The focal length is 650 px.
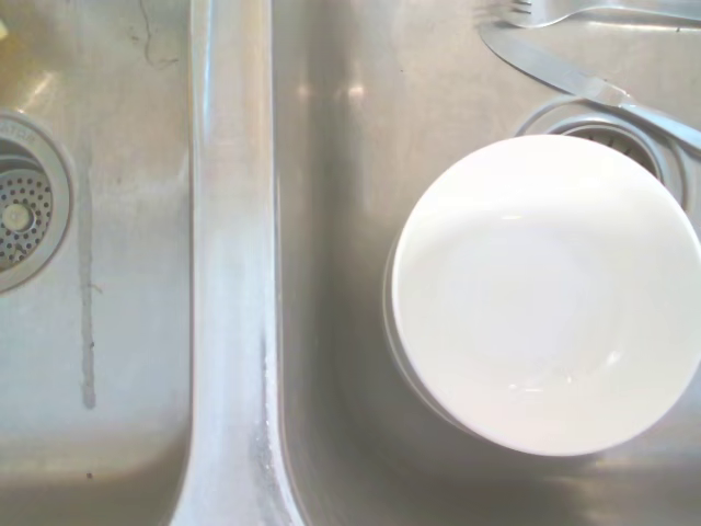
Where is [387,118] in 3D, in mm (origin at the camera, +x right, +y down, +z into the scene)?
(18, -97, 432)

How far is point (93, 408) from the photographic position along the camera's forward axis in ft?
1.351

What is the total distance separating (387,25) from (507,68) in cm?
8.4

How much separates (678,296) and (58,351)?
1.157 feet

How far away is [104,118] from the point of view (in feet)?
1.404

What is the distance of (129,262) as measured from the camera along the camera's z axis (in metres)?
0.419

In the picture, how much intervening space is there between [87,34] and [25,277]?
162 millimetres

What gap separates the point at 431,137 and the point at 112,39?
0.713 ft

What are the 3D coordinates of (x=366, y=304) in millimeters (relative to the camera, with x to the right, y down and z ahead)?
(4, 24, 419)

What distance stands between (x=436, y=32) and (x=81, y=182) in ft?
0.821

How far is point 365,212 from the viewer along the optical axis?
1.392 feet

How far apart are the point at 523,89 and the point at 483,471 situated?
0.247 metres

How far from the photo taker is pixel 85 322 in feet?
1.365

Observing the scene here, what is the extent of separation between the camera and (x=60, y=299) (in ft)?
1.369

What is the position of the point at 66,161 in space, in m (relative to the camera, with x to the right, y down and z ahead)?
(-0.188, -0.067, 0.425)

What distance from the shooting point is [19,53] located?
1.413ft

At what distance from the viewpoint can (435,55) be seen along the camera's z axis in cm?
43.5

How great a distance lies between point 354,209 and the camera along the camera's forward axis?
1.382 feet
